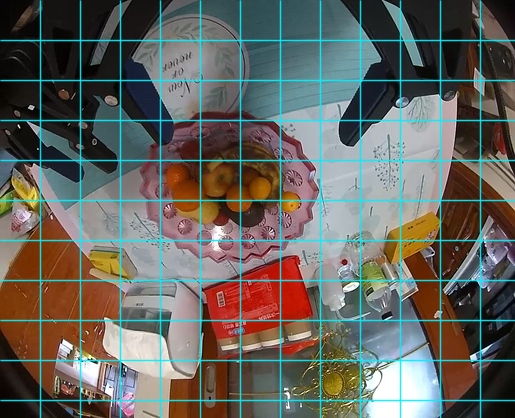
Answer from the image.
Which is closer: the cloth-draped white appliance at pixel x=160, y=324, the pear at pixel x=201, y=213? pear
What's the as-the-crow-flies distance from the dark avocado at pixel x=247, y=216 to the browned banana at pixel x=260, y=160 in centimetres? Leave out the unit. 10.2
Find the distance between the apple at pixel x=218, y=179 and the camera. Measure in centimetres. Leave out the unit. 27.8
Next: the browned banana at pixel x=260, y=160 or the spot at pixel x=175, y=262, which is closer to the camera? browned banana at pixel x=260, y=160
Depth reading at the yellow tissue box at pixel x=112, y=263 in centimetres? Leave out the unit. 40.9
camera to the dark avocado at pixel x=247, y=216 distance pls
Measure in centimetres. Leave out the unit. 32.4
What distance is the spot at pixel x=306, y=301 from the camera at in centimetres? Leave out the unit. 38.3
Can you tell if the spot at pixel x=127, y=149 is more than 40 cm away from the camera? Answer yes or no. no
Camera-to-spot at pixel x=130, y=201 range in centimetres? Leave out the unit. 36.2
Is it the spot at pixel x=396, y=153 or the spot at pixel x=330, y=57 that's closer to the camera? spot at pixel x=330, y=57
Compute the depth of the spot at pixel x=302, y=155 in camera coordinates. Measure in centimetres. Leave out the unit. 25.6
